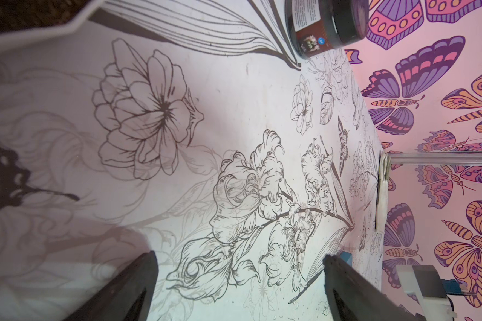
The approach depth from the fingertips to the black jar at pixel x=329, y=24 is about 14cm.
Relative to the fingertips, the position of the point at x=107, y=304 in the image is lower.
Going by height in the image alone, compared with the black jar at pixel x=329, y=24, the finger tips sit lower.
